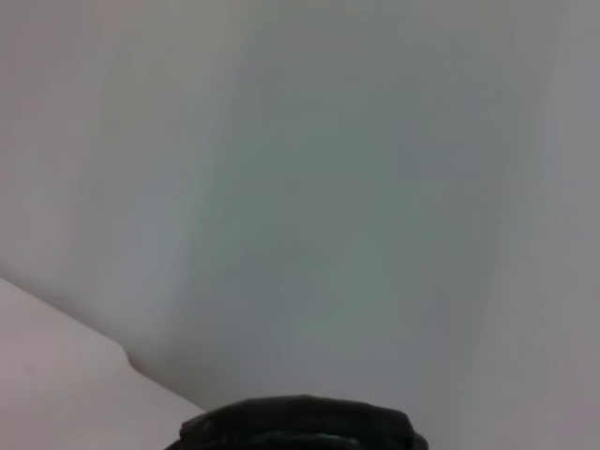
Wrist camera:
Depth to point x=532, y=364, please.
37.9 cm

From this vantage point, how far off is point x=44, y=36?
65.3 cm

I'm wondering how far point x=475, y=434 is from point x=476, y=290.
10.1 cm

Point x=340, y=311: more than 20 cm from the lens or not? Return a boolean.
True

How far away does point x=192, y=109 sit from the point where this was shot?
53.9 cm

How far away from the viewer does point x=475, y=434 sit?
40.0 cm

